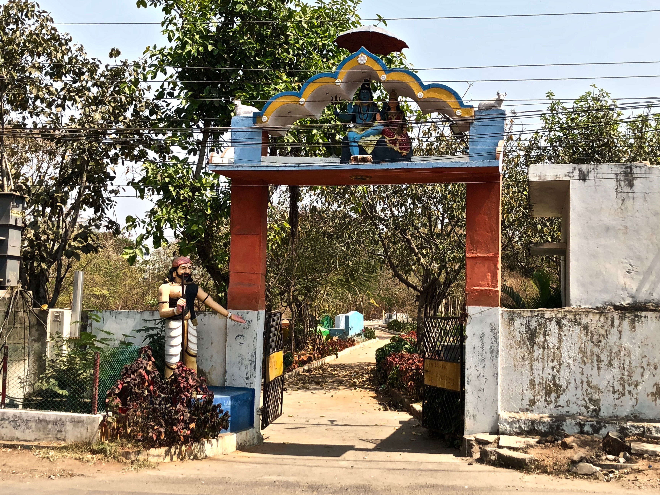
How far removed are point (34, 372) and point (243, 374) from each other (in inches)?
139

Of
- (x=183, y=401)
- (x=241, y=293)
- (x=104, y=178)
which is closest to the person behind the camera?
(x=183, y=401)

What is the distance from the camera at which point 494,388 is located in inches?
356

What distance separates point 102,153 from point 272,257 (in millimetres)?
7030

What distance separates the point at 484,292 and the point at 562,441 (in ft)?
7.56

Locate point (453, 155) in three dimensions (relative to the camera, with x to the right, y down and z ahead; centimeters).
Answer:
(199, -148, 990)

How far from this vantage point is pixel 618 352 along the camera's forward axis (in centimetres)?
879

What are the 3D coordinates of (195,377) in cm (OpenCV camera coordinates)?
(-189, 183, 876)

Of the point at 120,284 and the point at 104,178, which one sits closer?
the point at 104,178

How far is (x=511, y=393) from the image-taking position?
356 inches

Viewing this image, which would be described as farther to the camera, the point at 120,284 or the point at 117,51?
the point at 120,284

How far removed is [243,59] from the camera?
13913 millimetres

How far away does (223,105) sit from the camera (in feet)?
45.4

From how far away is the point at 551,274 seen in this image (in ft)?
67.7

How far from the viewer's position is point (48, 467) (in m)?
7.71

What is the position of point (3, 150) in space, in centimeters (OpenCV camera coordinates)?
(-718, -213, 1378)

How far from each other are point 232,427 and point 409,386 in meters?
5.95

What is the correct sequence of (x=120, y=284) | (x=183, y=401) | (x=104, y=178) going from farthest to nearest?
(x=120, y=284)
(x=104, y=178)
(x=183, y=401)

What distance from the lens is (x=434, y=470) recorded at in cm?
832

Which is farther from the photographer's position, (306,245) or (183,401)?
(306,245)

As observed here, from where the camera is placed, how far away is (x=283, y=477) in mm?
7858

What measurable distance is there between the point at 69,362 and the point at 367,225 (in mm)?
10789

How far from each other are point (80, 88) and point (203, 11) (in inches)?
140
